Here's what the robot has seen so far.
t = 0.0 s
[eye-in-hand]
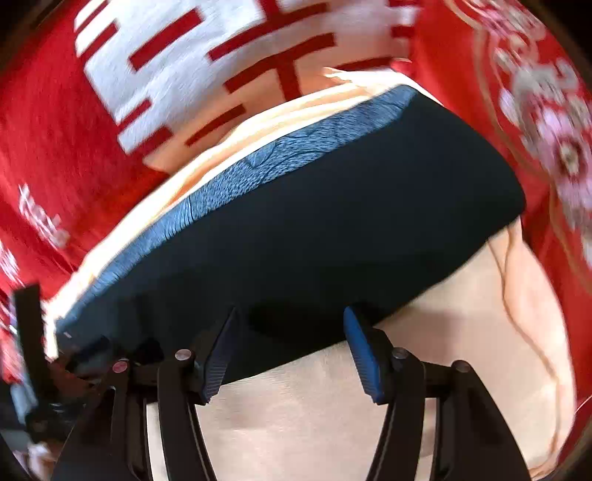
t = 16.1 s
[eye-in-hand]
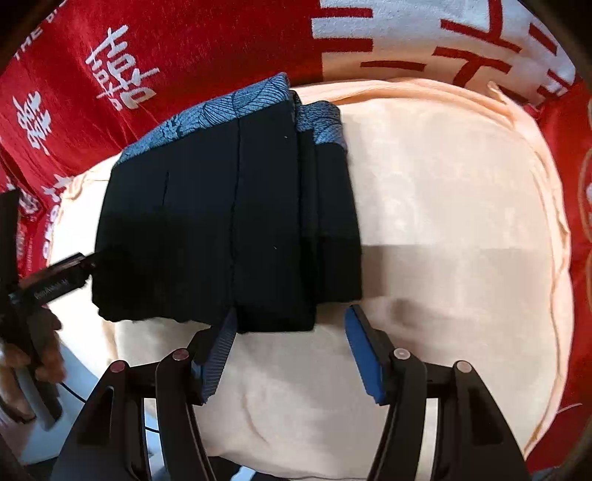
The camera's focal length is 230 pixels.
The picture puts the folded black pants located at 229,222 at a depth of 0.140 m.
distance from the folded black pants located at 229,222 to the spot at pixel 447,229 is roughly 0.173 m
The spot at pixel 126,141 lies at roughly 0.294 m from the camera.
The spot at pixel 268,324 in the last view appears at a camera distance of 0.129 m.
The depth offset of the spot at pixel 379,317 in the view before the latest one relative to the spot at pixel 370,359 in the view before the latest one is 0.057 m.
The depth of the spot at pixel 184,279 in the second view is 0.148 m.
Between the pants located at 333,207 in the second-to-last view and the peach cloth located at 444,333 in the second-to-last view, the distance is 0.112 m.
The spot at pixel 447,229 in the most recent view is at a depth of 0.160 m.
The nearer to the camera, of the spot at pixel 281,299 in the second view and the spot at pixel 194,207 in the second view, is the spot at pixel 281,299 in the second view.
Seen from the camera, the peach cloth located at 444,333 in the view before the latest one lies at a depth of 0.116 m.
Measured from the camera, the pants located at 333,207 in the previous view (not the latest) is 0.143 m away.
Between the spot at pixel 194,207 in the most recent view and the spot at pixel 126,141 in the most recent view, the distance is 0.313 m.
